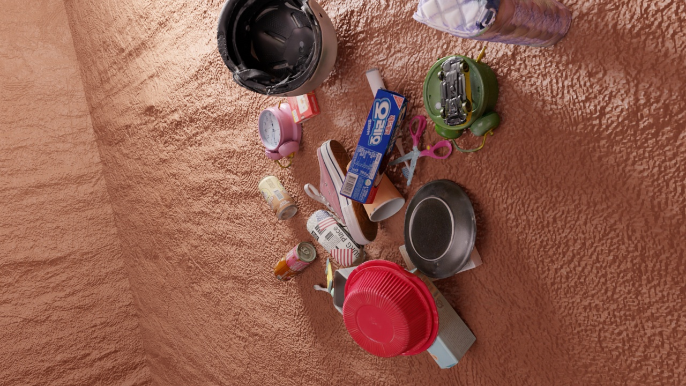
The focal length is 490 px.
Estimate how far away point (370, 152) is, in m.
0.872
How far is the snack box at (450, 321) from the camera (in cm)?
90.7
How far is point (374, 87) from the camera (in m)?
0.923
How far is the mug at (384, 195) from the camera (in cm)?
97.9
